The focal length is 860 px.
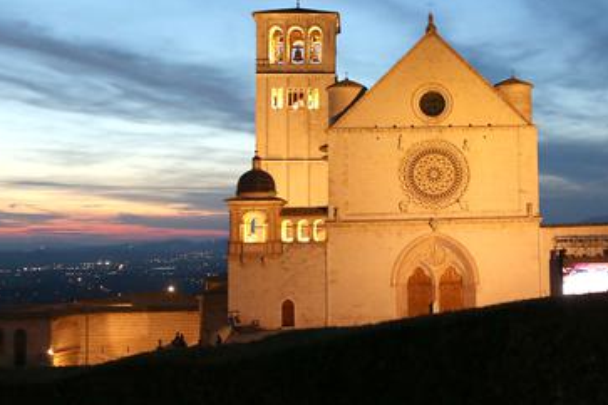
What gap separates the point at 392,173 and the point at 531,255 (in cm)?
680

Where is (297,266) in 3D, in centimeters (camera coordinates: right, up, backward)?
(-27, -275, -3652)

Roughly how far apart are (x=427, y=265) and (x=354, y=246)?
3.24 metres

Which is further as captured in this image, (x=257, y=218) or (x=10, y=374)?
(x=257, y=218)

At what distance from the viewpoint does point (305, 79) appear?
163ft

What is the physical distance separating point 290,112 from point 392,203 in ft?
47.4

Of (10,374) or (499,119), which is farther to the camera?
(499,119)

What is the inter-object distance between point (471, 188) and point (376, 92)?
19.1ft

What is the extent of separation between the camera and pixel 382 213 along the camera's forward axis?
36329 millimetres

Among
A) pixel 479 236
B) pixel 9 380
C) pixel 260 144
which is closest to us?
pixel 9 380

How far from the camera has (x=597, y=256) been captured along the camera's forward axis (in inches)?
1435

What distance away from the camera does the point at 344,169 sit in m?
36.6

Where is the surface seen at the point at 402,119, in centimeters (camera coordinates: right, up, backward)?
(426, 357, -3667)

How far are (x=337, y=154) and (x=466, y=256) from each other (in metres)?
7.00

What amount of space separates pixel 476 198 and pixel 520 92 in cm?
656

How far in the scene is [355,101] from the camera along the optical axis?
36.9 m

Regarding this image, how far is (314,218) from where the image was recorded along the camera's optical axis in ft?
128

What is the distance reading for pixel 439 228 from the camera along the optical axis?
118 ft

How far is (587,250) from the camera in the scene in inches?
1443

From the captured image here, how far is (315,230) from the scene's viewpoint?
39.2 m

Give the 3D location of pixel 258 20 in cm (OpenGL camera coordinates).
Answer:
(-262, 1064, -5045)

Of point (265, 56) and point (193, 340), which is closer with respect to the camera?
point (193, 340)

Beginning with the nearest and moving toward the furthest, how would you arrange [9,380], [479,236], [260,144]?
[9,380], [479,236], [260,144]
